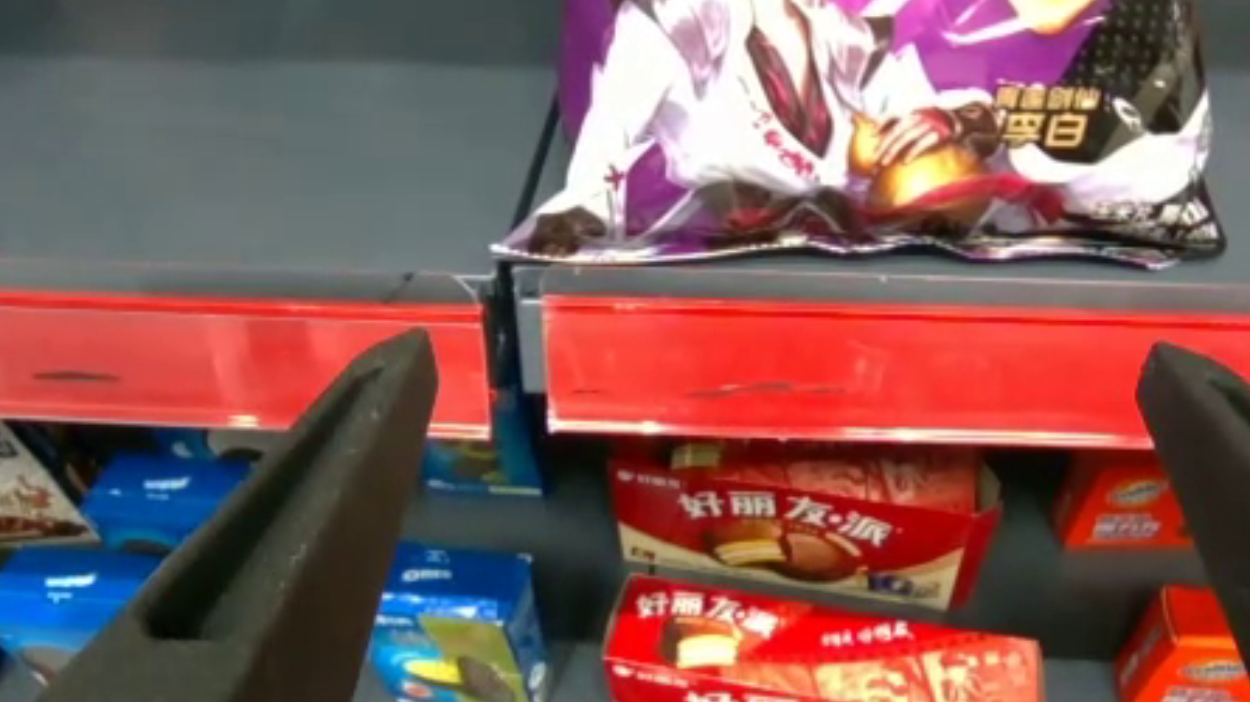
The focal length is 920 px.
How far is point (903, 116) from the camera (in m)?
0.21
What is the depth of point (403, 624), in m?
0.49
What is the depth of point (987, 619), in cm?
59.9
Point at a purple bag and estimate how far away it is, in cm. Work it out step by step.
Location: (880, 71)
Endpoints: (563, 77), (1200, 77)
Size in pixels = 1200 − 563 = 637 px
True size ≈ 15.4 cm
Distance from the camera = focal length × true size ÷ size in pixels = 920 × 15.4 ÷ 637 = 22.2 cm
